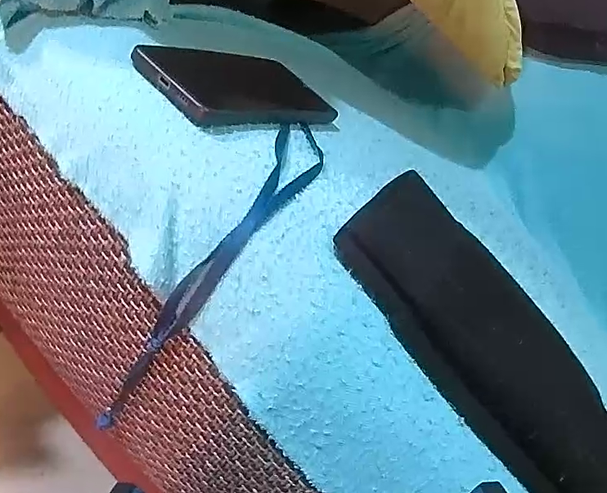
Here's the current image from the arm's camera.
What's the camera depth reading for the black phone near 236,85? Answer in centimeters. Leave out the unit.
30
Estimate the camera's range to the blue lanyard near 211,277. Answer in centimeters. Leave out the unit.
23
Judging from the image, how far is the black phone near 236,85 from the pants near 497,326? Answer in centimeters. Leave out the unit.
21
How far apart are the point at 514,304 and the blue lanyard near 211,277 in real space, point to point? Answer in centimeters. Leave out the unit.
19
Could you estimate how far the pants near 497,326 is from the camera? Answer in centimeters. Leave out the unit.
26
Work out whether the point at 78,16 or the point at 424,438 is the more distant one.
point at 78,16
